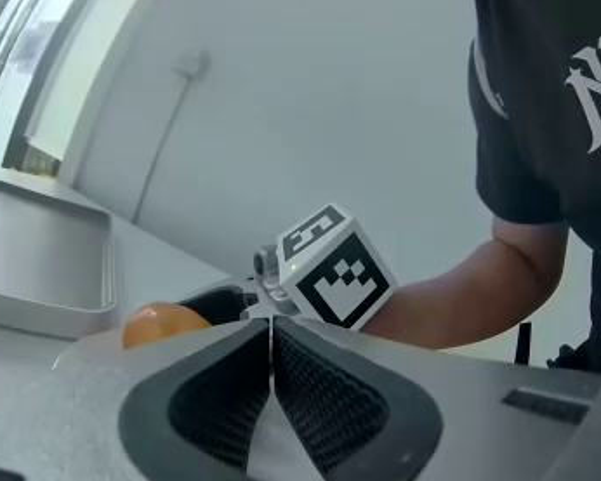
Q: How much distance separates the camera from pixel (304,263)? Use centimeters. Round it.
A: 16 centimeters
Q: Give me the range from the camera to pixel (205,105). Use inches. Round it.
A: 25 inches
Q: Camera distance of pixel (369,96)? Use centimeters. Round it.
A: 62 centimeters
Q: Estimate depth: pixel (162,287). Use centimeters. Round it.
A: 39 centimeters
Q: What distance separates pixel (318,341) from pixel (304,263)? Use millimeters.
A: 76 millimeters
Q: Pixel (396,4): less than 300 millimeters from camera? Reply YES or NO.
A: NO
